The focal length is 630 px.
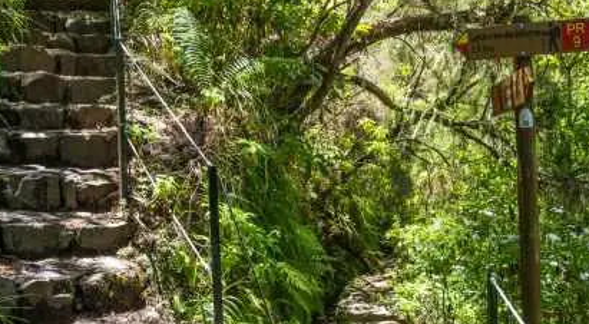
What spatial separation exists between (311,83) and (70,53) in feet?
6.57

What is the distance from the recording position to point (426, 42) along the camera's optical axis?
702 centimetres

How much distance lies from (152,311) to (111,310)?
0.20 m

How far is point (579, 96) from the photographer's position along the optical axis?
189 inches

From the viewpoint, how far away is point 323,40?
6066mm

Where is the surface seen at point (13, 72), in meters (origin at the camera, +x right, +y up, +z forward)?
(-2.04, 0.65, 4.70)

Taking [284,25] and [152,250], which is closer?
[152,250]

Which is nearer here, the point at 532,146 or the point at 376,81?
the point at 532,146

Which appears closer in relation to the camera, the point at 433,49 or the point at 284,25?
the point at 284,25

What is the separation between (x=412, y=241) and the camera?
6062 mm

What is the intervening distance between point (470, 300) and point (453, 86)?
2.29 meters

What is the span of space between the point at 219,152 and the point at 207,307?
132 cm

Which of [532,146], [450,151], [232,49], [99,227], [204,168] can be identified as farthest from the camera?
[450,151]

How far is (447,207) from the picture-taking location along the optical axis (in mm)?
6164

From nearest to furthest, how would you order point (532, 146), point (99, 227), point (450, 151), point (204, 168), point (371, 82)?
1. point (532, 146)
2. point (99, 227)
3. point (204, 168)
4. point (450, 151)
5. point (371, 82)

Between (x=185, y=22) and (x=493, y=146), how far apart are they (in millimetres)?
3002

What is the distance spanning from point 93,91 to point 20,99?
0.50 meters

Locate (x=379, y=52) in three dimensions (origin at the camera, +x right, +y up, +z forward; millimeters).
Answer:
(1070, 1381, 8042)

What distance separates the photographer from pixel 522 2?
5010 mm

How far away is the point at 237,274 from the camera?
155 inches

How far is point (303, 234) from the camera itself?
491 centimetres

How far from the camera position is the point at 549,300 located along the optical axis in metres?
4.20

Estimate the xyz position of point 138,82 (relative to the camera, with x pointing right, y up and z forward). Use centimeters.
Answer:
(-121, 61, 498)
